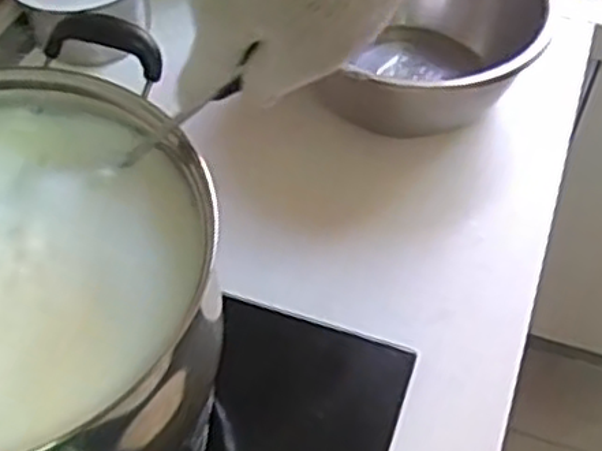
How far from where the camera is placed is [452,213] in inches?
31.40

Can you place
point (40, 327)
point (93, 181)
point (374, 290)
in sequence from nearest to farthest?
point (40, 327), point (93, 181), point (374, 290)

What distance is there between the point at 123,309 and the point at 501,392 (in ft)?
1.097

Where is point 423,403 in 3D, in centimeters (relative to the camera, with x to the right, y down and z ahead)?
(9.4, 13.7, 66.7)

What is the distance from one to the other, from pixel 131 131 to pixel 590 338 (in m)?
1.099

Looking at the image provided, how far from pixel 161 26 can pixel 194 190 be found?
49.1cm

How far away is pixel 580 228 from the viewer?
4.166 feet

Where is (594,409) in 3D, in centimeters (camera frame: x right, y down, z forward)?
(50.8, 31.9, 152.6)

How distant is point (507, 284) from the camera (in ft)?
2.404

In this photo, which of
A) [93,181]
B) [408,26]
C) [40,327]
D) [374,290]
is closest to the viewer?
[40,327]

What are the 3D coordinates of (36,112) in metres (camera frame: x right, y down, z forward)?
(-0.176, -0.075, 0.557)

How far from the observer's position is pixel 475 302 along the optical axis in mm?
720

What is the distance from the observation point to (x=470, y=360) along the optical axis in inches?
27.02

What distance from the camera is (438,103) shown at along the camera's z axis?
2.502 feet

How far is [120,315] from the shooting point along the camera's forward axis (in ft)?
1.564

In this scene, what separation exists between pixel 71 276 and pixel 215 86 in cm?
14.1

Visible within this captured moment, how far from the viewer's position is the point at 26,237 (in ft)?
1.622

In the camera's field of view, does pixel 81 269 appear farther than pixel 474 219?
No

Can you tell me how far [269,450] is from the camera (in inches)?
36.99

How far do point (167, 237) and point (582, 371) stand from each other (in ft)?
4.047

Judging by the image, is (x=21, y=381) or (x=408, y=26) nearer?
(x=21, y=381)

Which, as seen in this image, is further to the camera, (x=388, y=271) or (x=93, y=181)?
(x=388, y=271)

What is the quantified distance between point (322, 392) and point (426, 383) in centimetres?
34.7
